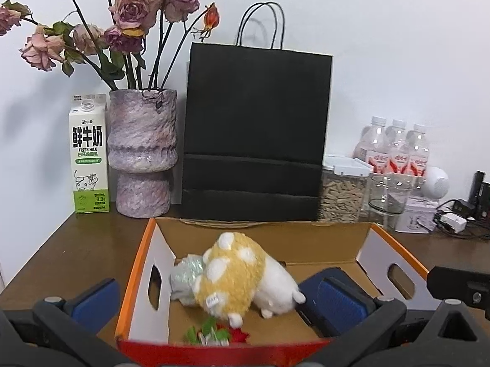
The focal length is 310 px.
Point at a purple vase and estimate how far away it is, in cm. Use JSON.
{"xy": [142, 117], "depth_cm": 50.6}
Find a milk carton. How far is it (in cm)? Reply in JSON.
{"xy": [86, 119], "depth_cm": 53.0}
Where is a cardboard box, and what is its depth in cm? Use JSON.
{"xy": [151, 330], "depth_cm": 26.3}
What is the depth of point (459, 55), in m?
0.561
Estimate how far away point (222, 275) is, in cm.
27.7
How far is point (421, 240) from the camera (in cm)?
54.6
